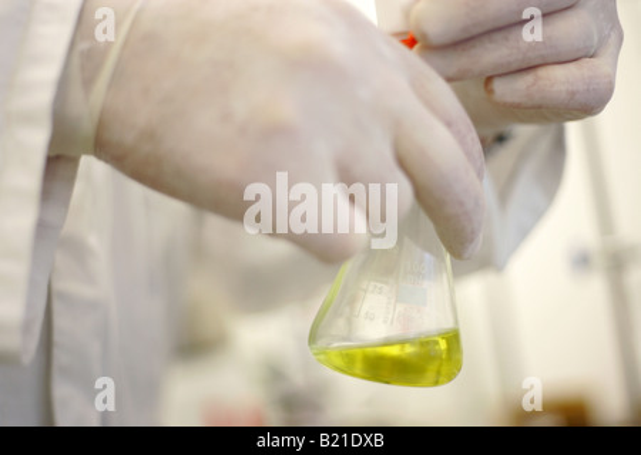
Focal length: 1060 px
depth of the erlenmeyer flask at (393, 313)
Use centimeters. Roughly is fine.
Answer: 45 centimeters
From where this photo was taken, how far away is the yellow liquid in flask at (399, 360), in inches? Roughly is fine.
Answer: 17 inches
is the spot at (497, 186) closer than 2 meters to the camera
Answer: yep
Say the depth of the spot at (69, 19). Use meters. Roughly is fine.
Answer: 0.39 meters
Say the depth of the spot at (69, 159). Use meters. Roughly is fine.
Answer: 0.41 meters
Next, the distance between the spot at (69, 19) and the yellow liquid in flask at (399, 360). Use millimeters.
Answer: 190 millimeters
